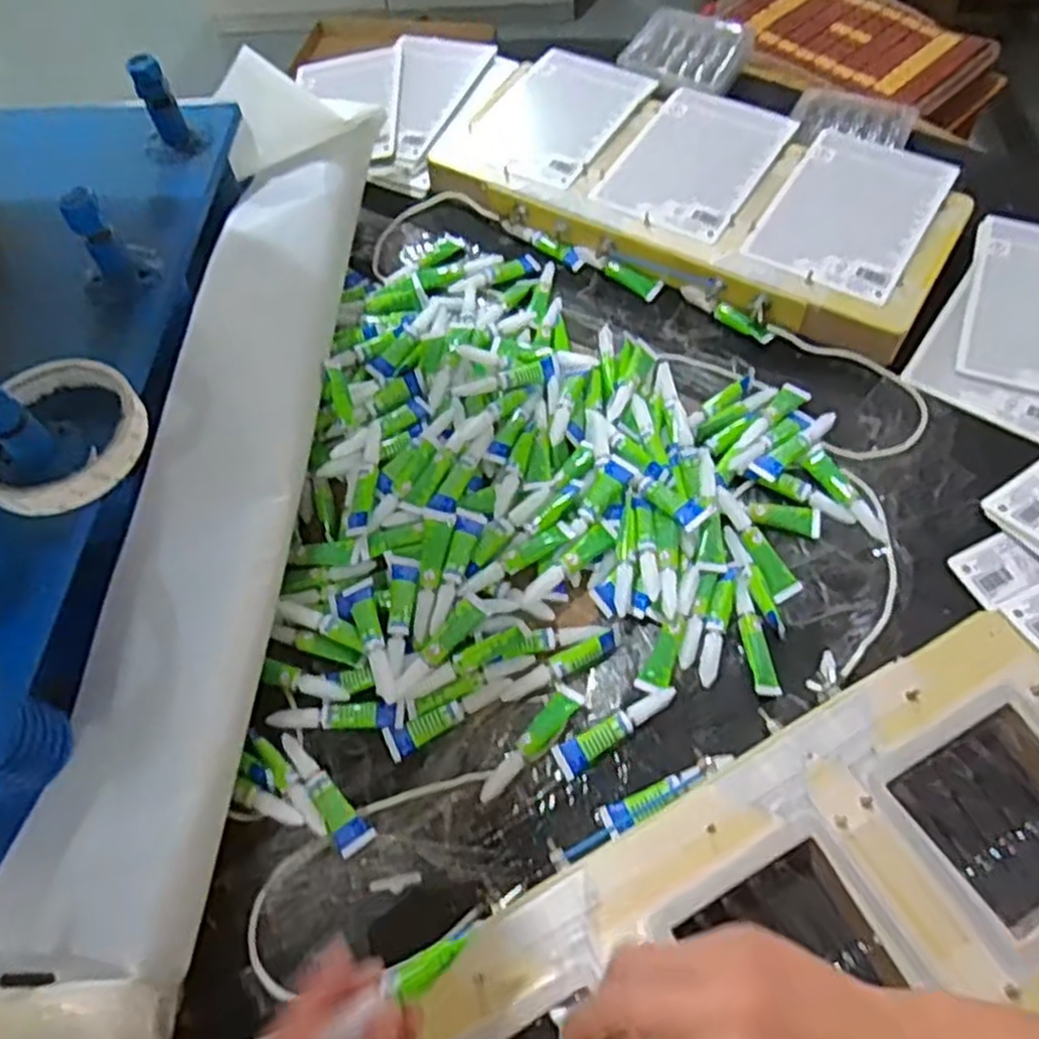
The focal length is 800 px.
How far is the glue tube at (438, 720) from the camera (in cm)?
48.4
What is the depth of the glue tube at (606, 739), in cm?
47.5
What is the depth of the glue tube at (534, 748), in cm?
47.1
